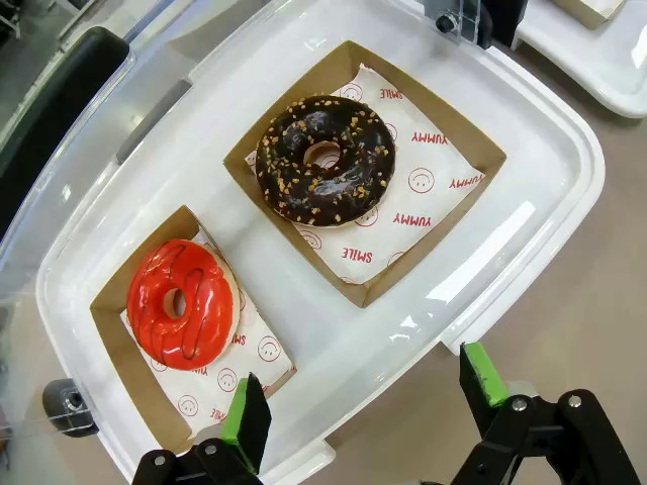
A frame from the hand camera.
From the camera, how far is pixel <363, 262>? Answer: 24.1 centimeters
From the camera, how far is pixel <334, 271>? Answer: 24.1 centimeters
From the camera, how far is pixel <334, 331>? Answer: 24.2 centimeters
